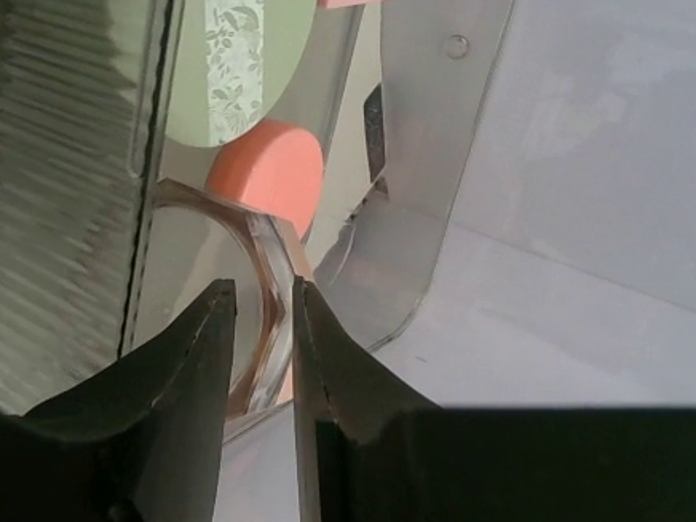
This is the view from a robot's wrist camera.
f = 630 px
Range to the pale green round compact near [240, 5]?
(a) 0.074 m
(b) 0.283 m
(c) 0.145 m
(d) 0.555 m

c

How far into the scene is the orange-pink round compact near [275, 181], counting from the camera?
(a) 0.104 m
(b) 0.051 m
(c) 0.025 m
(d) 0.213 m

d

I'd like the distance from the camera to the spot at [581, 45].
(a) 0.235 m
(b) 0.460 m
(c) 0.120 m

b

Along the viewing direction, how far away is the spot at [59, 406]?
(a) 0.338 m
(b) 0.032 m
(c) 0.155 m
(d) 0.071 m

d

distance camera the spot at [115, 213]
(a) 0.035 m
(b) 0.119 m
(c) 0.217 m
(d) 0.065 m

b

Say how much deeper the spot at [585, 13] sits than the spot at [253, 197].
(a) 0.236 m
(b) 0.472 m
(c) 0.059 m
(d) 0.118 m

a

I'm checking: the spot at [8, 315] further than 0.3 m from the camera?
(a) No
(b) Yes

a

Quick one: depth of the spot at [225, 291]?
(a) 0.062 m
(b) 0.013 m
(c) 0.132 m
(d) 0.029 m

c

